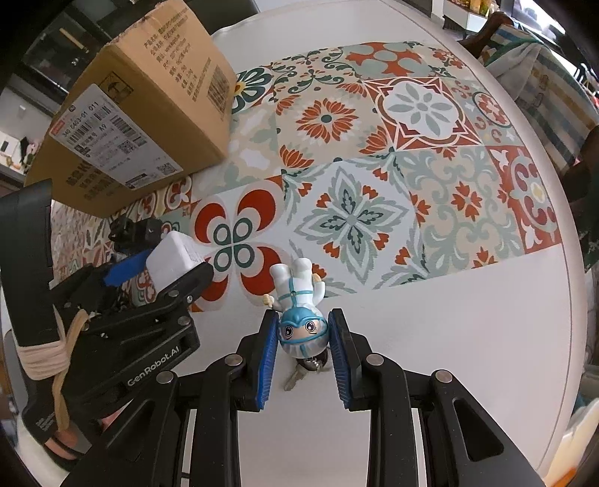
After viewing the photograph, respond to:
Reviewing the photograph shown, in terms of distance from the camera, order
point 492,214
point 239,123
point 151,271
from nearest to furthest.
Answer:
1. point 492,214
2. point 151,271
3. point 239,123

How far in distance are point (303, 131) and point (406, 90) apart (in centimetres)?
11.4

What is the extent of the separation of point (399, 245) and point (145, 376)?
0.166m

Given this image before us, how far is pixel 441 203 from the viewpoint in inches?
5.59

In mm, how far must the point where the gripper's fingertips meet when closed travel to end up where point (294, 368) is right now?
44

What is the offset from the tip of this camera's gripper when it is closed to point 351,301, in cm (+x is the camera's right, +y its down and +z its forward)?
(3.0, -0.8, 1.7)

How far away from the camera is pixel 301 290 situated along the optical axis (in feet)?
0.370

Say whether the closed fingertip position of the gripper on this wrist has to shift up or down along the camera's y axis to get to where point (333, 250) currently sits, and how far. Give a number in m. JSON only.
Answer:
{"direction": "up", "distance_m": 0.042}

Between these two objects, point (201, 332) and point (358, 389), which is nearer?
point (358, 389)

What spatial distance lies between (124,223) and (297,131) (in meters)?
0.172

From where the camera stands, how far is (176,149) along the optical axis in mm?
155

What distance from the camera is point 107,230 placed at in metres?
0.235

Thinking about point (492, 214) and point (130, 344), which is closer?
point (130, 344)

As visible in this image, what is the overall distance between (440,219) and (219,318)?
0.587ft

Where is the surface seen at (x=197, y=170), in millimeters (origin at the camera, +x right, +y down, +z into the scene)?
(-100, -83, 191)

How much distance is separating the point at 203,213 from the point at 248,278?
0.075 metres

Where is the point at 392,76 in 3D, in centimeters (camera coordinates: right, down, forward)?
(9.2, -18.8, 17.0)

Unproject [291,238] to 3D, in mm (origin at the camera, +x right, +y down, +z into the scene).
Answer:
(-8, -14, 164)

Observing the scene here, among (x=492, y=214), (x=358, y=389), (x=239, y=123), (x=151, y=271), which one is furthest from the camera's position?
(x=239, y=123)

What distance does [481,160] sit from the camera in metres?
0.137

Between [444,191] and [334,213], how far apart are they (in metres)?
0.086

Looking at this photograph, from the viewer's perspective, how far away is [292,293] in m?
0.112

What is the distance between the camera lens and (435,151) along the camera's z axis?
0.487ft

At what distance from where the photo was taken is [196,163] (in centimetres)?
18.2

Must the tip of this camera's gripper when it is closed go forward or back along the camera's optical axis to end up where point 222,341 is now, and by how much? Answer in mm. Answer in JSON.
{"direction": "forward", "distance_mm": 34}

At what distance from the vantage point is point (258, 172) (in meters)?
0.182
